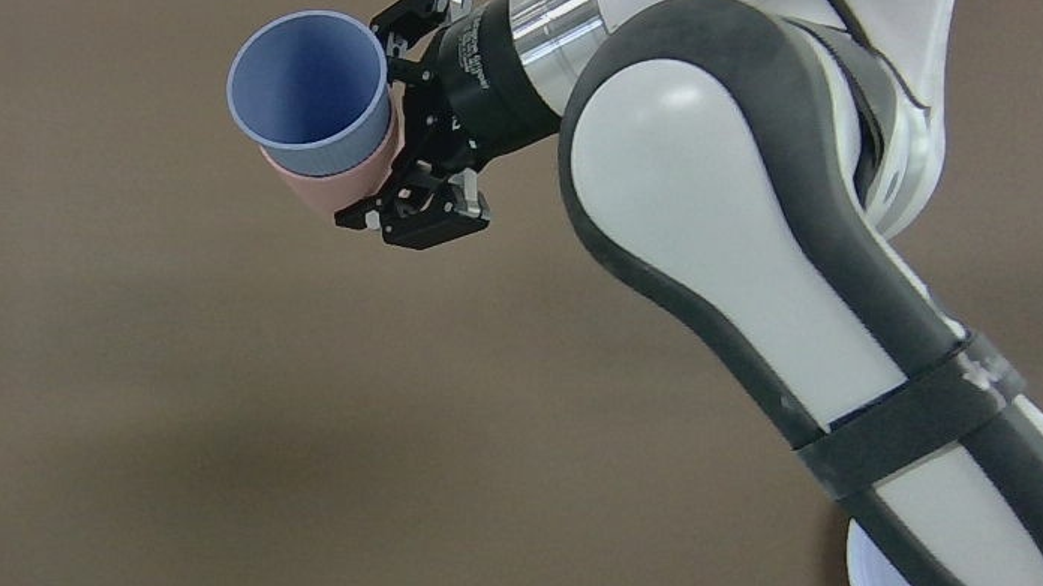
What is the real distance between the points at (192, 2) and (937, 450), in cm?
74.5
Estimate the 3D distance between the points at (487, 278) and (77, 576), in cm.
42.0
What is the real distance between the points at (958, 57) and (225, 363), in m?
0.680
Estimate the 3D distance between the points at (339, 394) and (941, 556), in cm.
57.3
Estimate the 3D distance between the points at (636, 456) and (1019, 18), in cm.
50.7
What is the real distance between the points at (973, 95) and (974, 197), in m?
0.088
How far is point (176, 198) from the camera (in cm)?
87.8
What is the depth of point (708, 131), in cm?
32.6
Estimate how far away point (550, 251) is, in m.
0.871
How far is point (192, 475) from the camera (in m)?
0.845
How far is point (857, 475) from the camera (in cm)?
32.5
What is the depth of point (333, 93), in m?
0.605
